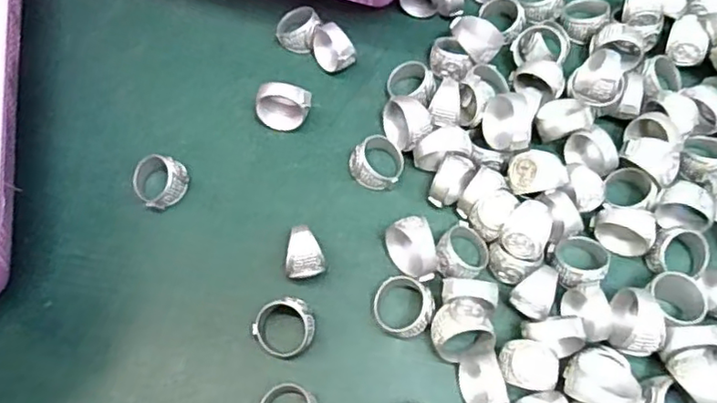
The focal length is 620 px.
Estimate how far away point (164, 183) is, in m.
0.30
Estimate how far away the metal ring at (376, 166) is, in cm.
31.2
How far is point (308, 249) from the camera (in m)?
0.28
